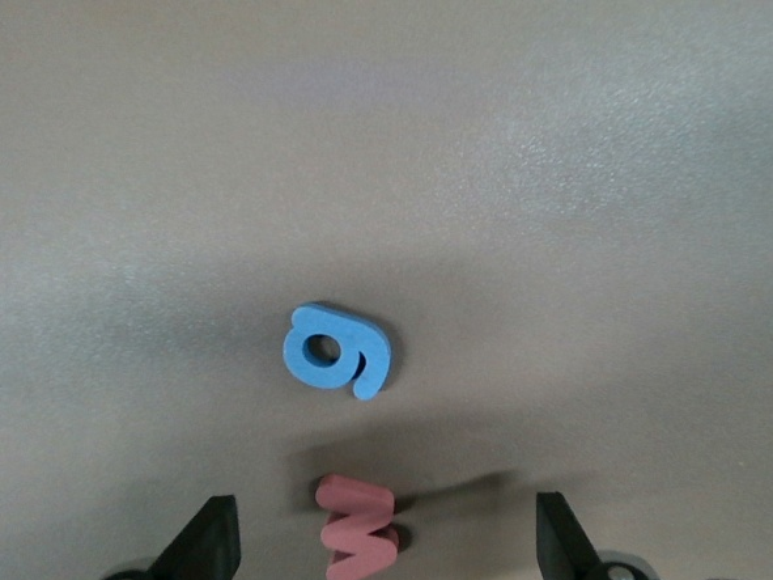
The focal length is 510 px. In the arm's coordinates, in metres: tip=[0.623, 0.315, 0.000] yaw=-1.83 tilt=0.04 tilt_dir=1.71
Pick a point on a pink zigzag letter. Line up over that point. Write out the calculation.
Pink zigzag letter: at (356, 526)
Spot straight below the gripper: (388, 500)
Offset right in the image ≈ -0.010 m
Offset up in the image ≈ -0.008 m
Image right, in the arm's axes = (cos(yaw), sin(yaw)) = (cos(-1.83), sin(-1.83)) = (-0.256, -0.967)
Image up, in the arm's axes = (-sin(yaw), cos(yaw)) = (0.967, -0.256)
Move = offset right × image right + offset up × image up = -0.010 × (-0.256, -0.967) + (-0.008) × (0.967, -0.256) = (-0.005, 0.012) m
New position = tip + move = (0.623, 0.315) + (-0.005, 0.012) = (0.618, 0.327) m
Distance to move = √((-0.005)² + 0.012²) = 0.013 m
Lined up to begin with (within 0.02 m)? 0.013 < 0.02, so yes
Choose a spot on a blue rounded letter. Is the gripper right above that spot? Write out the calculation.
Blue rounded letter: at (336, 351)
Spot straight below the gripper: (388, 500)
Offset right in the image ≈ -0.016 m
Offset up in the image ≈ 0.049 m
Image right, in the arm's axes = (cos(yaw), sin(yaw)) = (cos(-1.83), sin(-1.83)) = (-0.256, -0.967)
Image up, in the arm's axes = (-sin(yaw), cos(yaw)) = (0.967, -0.256)
Move = offset right × image right + offset up × image up = -0.016 × (-0.256, -0.967) + 0.049 × (0.967, -0.256) = (0.051, 0.003) m
New position = tip + move = (0.623, 0.315) + (0.051, 0.003) = (0.674, 0.318) m
Distance to move = √(0.051² + 0.003²) = 0.051 m
Lined up (within 0.02 m)? 0.051 ≥ 0.02, so no
